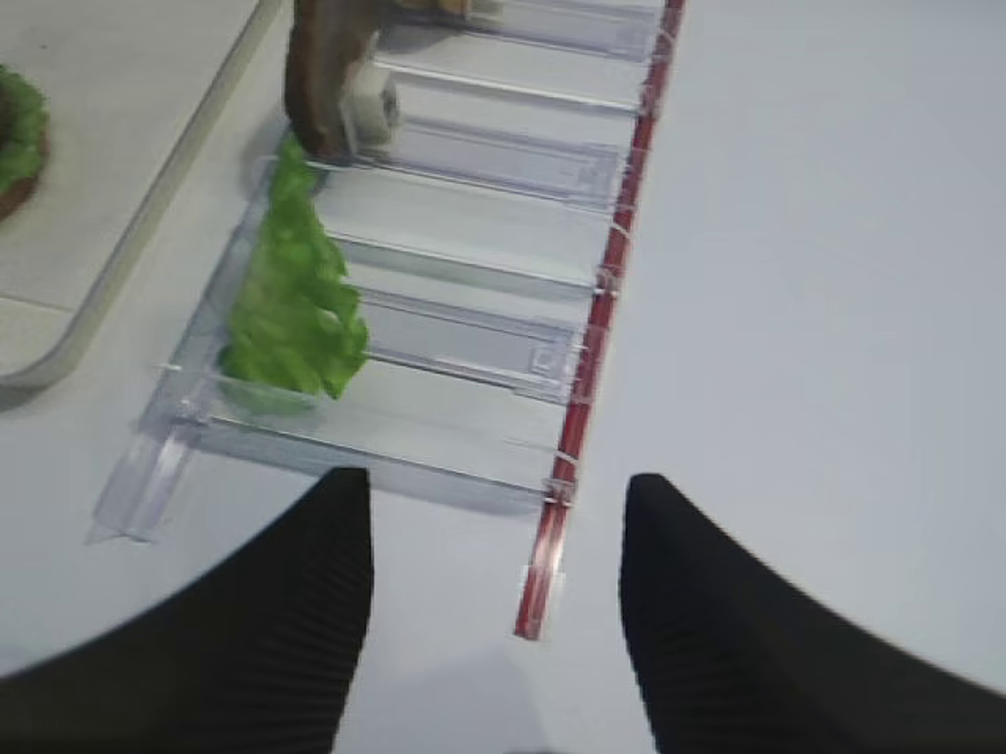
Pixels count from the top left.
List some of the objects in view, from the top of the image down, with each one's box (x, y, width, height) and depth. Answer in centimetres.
1. brown patty: [285, 0, 95, 159]; 33.6 cm
2. white tray: [0, 0, 281, 388]; 42.7 cm
3. green lettuce leaf: [0, 66, 49, 127]; 38.2 cm
4. green lettuce leaf: [220, 137, 149, 262]; 30.6 cm

